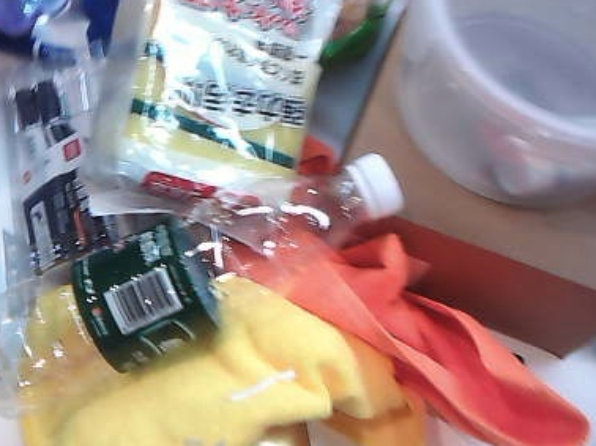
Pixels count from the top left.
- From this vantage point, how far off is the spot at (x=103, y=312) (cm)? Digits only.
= 33.7
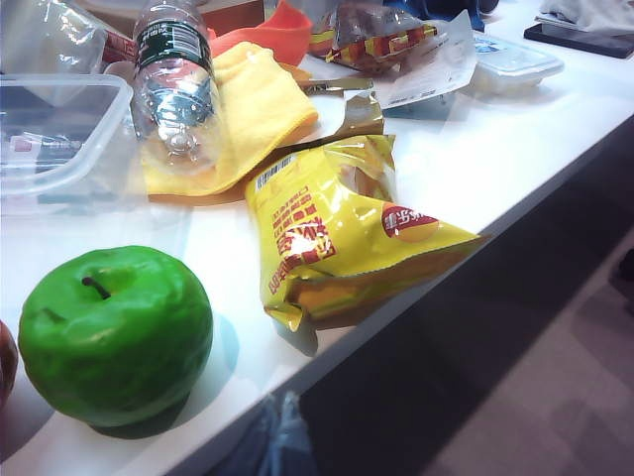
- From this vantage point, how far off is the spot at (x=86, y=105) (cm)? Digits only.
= 32.8
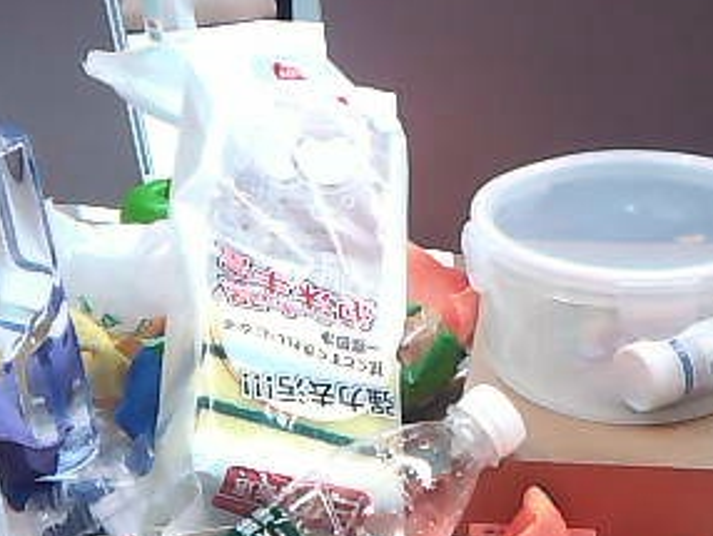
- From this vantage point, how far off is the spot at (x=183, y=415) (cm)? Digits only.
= 51.2
